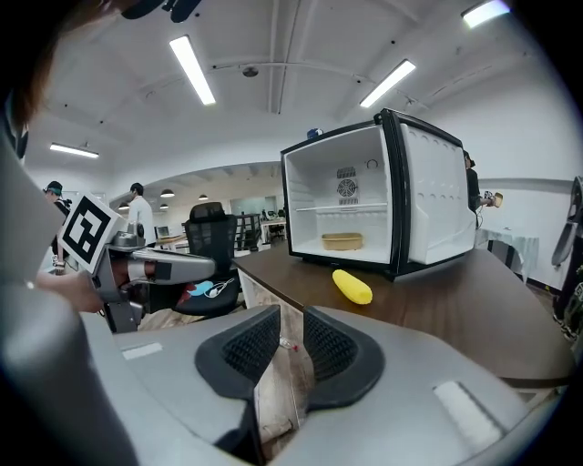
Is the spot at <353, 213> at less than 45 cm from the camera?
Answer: no
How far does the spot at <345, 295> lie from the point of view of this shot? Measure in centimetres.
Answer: 33.0 cm
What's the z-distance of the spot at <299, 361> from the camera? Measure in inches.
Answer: 34.8 in
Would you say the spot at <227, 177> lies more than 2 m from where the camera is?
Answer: yes
